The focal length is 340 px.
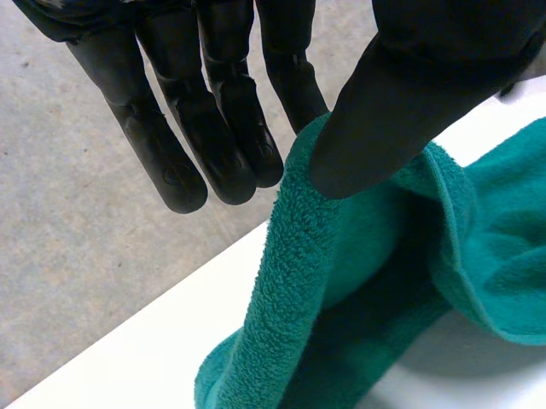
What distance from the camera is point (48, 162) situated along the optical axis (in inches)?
23.68

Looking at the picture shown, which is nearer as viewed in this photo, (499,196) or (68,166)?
(499,196)

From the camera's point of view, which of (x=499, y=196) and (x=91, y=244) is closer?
(x=499, y=196)

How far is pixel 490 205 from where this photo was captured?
0.328 meters

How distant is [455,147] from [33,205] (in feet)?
2.463

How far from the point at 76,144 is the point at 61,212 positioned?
0.425 ft

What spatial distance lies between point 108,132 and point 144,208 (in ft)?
0.525

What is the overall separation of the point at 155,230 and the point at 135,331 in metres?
0.194

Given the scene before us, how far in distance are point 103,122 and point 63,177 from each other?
127 mm

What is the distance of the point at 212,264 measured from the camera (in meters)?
0.694

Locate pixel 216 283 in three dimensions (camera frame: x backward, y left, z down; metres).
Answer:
(-0.613, 0.105, 0.139)

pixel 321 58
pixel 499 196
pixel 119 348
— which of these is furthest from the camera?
pixel 321 58

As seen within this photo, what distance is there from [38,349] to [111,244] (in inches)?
8.89

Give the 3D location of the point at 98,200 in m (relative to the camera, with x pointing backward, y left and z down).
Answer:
(-0.638, 0.336, -0.013)

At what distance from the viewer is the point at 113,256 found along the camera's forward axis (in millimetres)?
653

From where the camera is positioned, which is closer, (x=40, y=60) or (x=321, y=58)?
(x=40, y=60)

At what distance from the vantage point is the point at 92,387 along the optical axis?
1.670 ft

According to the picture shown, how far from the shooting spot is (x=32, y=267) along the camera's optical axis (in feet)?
1.973

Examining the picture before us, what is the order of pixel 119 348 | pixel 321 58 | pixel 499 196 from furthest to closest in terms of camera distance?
pixel 321 58 > pixel 119 348 > pixel 499 196

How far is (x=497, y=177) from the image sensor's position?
13.46 inches

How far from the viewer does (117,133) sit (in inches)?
25.35

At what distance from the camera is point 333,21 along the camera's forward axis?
0.814 metres

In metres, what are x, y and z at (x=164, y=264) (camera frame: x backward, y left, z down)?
(-0.691, 0.227, 0.119)
